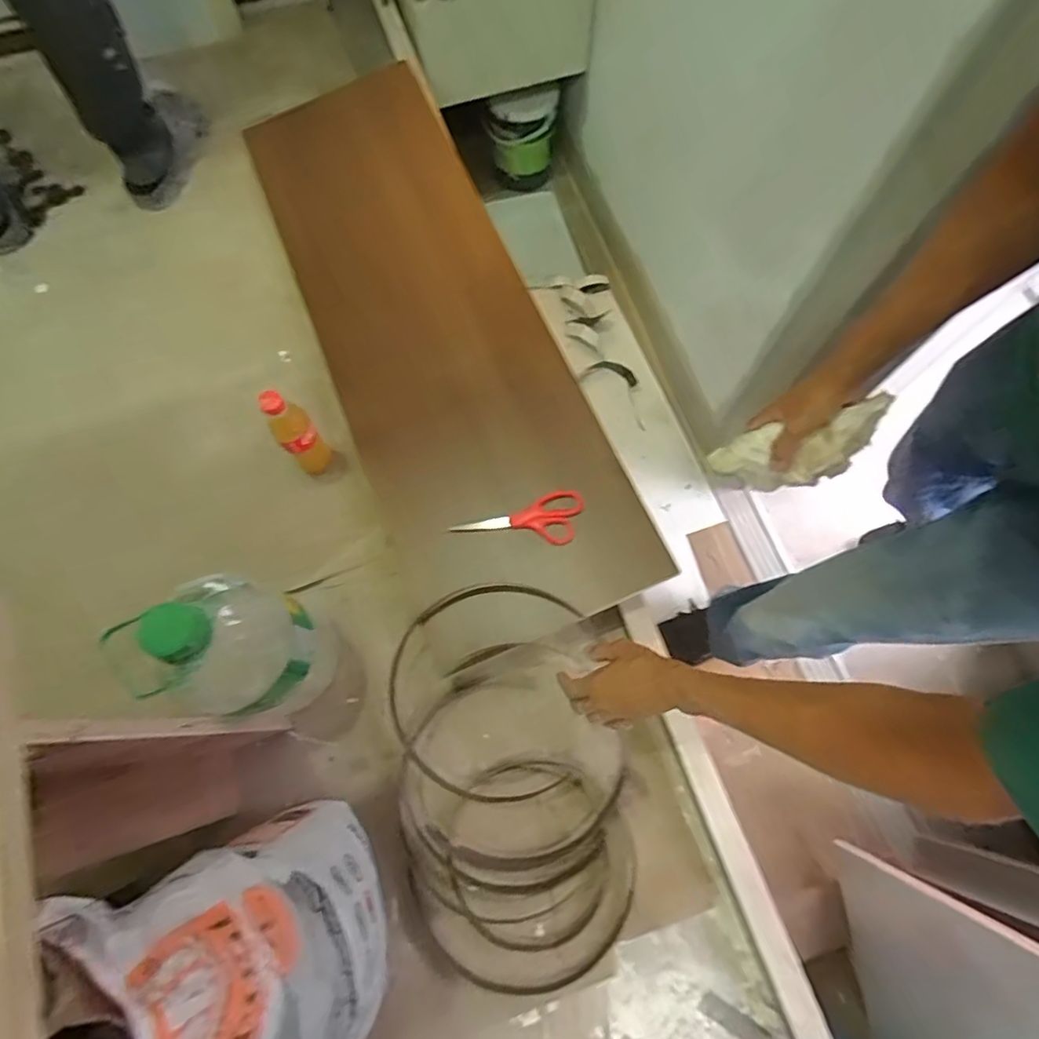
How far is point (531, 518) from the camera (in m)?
0.79
